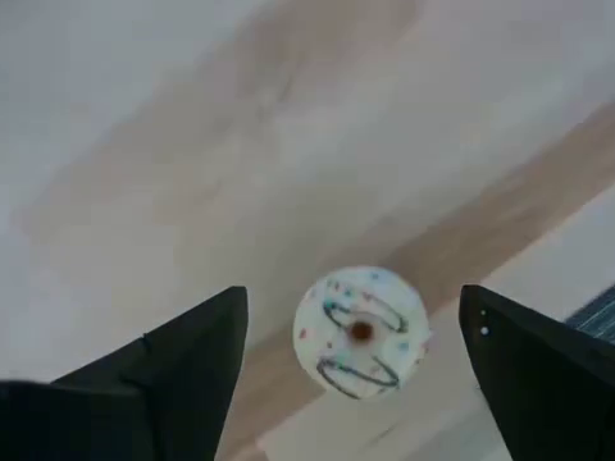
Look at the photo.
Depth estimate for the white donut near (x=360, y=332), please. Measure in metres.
0.145
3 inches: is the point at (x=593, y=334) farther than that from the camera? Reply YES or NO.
YES.
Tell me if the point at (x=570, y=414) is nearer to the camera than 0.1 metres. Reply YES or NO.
YES.
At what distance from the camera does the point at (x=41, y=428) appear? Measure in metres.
0.039
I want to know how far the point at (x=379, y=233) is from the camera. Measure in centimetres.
16.6
